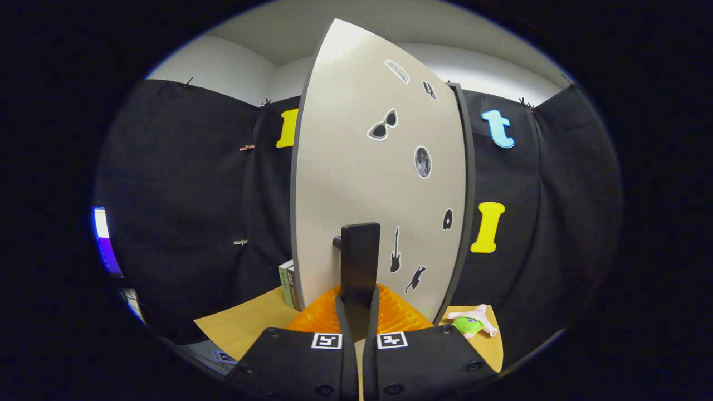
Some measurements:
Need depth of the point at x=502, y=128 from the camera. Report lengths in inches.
23.4
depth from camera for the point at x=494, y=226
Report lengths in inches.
25.8
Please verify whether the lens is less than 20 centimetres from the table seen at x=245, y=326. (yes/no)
no
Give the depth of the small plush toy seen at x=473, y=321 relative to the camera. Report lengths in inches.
16.2
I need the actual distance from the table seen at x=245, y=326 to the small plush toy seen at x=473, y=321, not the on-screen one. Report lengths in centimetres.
82.5
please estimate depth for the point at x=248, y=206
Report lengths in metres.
0.966
